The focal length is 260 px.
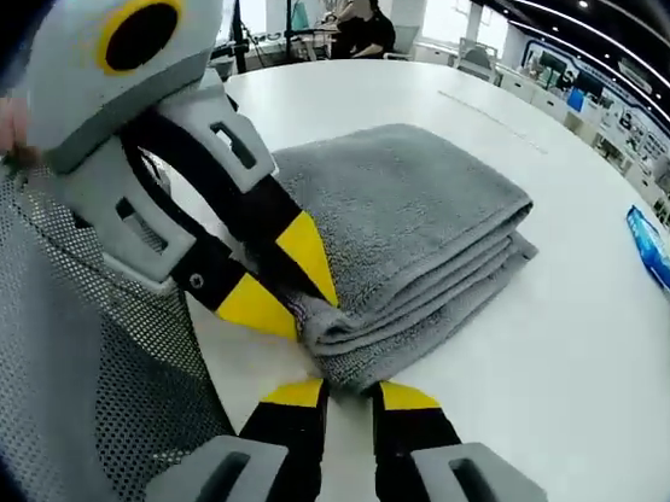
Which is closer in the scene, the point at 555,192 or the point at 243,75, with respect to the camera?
the point at 555,192

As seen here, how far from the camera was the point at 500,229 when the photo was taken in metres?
0.143

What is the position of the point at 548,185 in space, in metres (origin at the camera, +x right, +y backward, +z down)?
(0.296, -0.254, -0.096)

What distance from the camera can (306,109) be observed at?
34.4 cm

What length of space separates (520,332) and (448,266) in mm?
76

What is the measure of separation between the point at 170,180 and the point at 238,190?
0.203m

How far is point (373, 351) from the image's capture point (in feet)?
0.371

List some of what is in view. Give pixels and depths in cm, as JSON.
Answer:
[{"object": "folded towel", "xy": [414, 219], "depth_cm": 14.1}, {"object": "white table", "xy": [456, 110], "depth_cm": 39.7}]

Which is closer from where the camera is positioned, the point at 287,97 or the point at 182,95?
the point at 182,95

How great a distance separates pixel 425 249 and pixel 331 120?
0.861 ft

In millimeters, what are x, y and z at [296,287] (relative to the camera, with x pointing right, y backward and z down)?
(-18, -119, 17)

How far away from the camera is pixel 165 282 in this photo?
7.7 cm

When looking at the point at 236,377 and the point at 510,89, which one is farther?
the point at 510,89

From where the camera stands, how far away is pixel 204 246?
0.087 meters

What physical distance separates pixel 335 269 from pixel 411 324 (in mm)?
48

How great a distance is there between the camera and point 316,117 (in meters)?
0.319

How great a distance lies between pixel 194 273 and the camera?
8.4 centimetres

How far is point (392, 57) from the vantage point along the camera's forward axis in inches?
64.50
